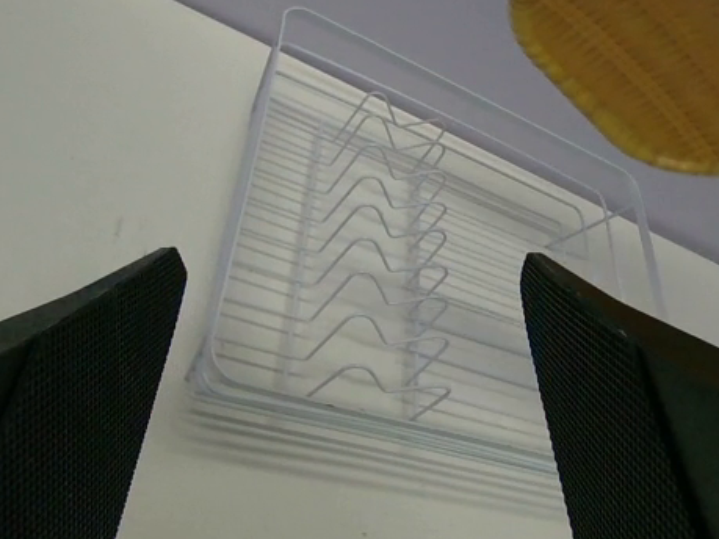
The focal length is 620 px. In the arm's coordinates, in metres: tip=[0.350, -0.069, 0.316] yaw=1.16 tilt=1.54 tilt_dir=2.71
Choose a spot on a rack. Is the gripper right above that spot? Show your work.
Rack: pixel (367, 309)
Going straight down, the gripper lands at: (100, 488)
Error right in the picture ≈ 0.173 m
Error up in the picture ≈ 0.158 m
Picture right, in the arm's axes = (cos(yaw), sin(yaw)) = (cos(1.16), sin(1.16)) = (0.399, 0.917)
Picture up, in the arm's axes = (-sin(yaw), cos(yaw)) = (-0.917, 0.399)
Move = error right × picture right + error up × picture up = 0.173 × (0.399, 0.917) + 0.158 × (-0.917, 0.399) = (-0.076, 0.222) m
New position = tip + move = (0.350, -0.069) + (-0.076, 0.222) = (0.274, 0.153) m
Distance to move = √((-0.076)² + 0.222²) = 0.235 m
Lined up (within 0.02 m)? 0.235 ≥ 0.02, so no
